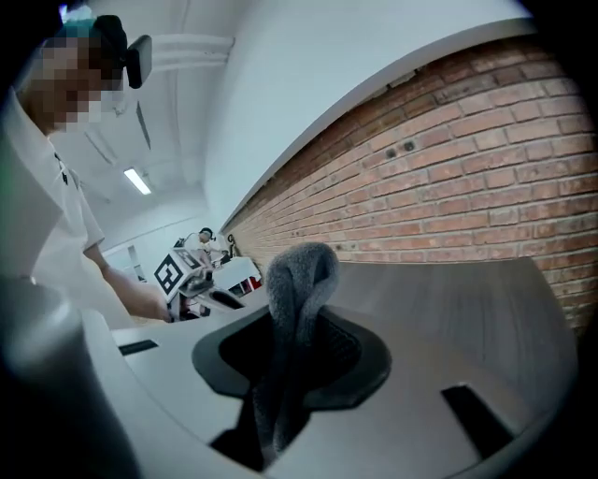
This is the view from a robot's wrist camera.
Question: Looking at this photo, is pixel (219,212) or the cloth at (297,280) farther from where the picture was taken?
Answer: I think pixel (219,212).

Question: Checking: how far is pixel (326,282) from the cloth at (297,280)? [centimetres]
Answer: About 2.1 centimetres apart.

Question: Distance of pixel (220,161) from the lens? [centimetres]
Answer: 158.8 centimetres or so.

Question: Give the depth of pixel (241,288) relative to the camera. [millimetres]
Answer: I'd estimate 2340 millimetres.

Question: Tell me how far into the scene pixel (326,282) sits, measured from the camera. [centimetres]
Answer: Somewhere near 9.6 centimetres.

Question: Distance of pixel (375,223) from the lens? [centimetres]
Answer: About 58.9 centimetres.

